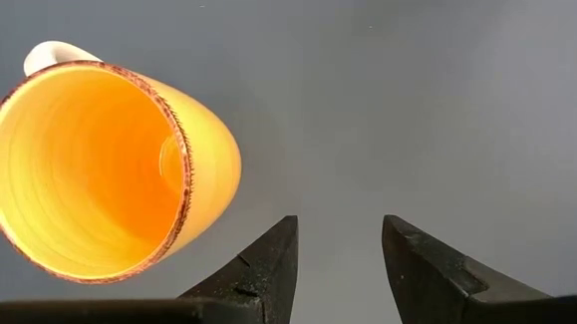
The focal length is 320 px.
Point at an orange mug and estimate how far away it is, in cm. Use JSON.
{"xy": [100, 170], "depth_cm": 16.9}
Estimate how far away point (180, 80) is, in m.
0.227
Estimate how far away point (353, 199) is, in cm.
22.1
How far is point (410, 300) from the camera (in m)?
0.085
